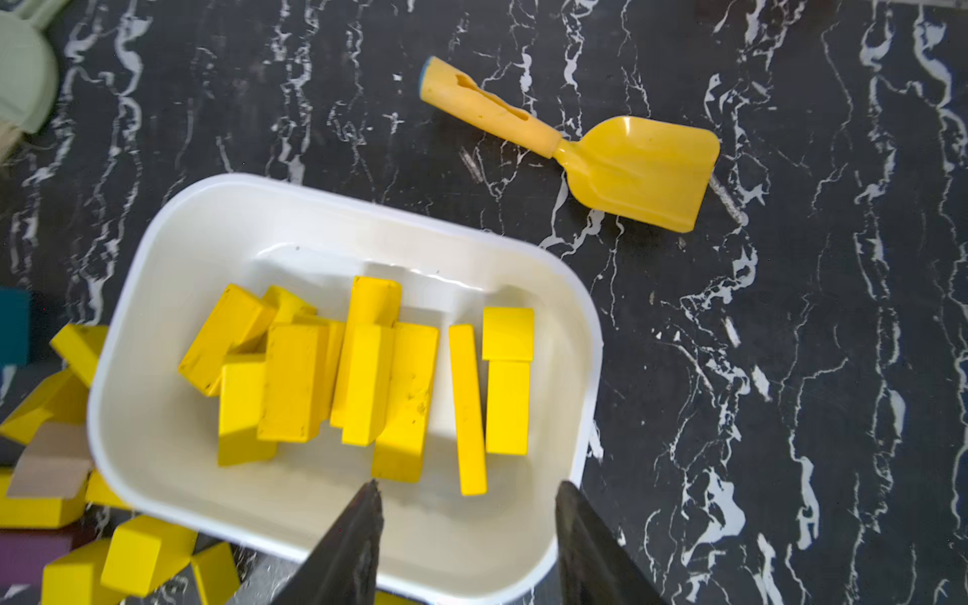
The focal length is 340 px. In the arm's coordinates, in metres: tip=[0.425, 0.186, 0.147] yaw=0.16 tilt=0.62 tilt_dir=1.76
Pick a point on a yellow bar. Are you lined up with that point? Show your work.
Yellow bar: at (237, 324)
Going straight down, the gripper lands at: (475, 430)
Gap right in the image ≈ -0.142 m
Gap up in the image ≈ 0.055 m
Image right, in the arm's axes = (cos(yaw), sin(yaw)) = (cos(0.16), sin(0.16)) = (0.987, 0.159)
Image up, in the arm's axes = (-sin(yaw), cos(yaw)) = (-0.159, 0.987)
Move = gap right × image right + gap up × image up = -0.142 × (0.987, 0.159) + 0.055 × (-0.159, 0.987) = (-0.149, 0.032) m
Goal = tip + move = (0.425, 0.186) + (-0.149, 0.032) = (0.276, 0.218) m
Distance to move = √((-0.149)² + 0.032²) = 0.152 m
Lined up (within 0.02 m)? 0.152 ≥ 0.02, so no
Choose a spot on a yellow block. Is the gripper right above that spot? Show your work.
Yellow block: at (398, 452)
Going straight down, the gripper lands at: (475, 430)
Gap right in the image ≈ -0.046 m
Gap up in the image ≈ -0.015 m
Image right, in the arm's axes = (cos(yaw), sin(yaw)) = (cos(0.16), sin(0.16)) = (0.987, 0.159)
Image up, in the arm's axes = (-sin(yaw), cos(yaw)) = (-0.159, 0.987)
Move = gap right × image right + gap up × image up = -0.046 × (0.987, 0.159) + (-0.015) × (-0.159, 0.987) = (-0.043, -0.022) m
Goal = tip + move = (0.425, 0.186) + (-0.043, -0.022) = (0.382, 0.164) m
Distance to move = √((-0.043)² + (-0.022)²) = 0.048 m
Lined up (within 0.02 m)? 0.048 ≥ 0.02, so no
